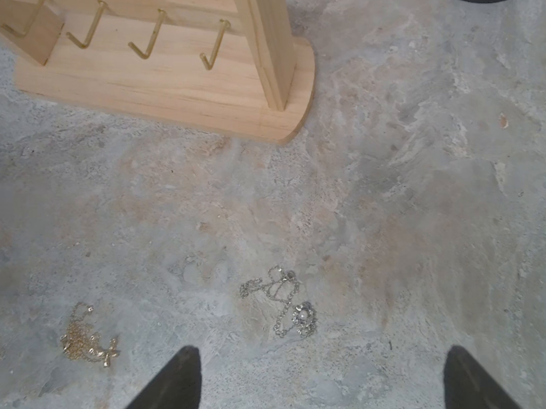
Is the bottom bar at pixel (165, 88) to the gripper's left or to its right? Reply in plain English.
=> In the photo, the bottom bar at pixel (165, 88) is found to the left of the gripper.
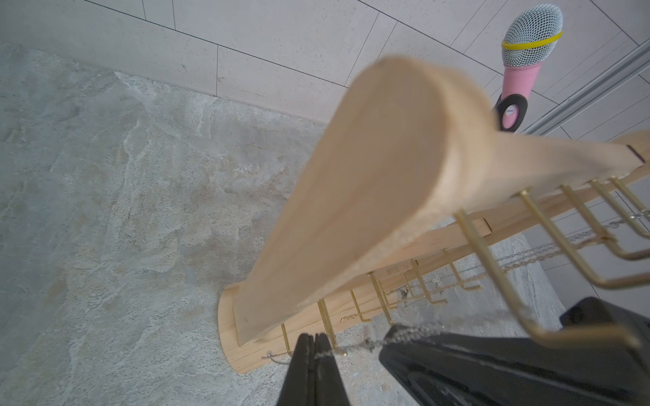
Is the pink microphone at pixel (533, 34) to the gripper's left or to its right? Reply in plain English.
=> In the photo, the pink microphone at pixel (533, 34) is found to the right of the gripper.
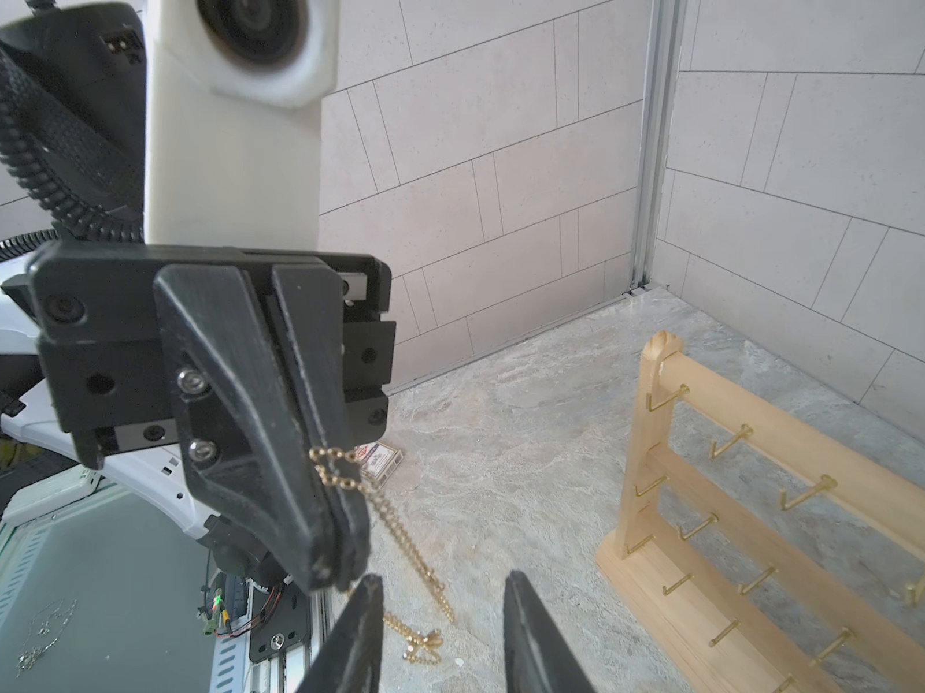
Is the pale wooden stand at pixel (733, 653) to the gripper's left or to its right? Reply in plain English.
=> In the photo, the pale wooden stand at pixel (733, 653) is found to the right of the gripper.
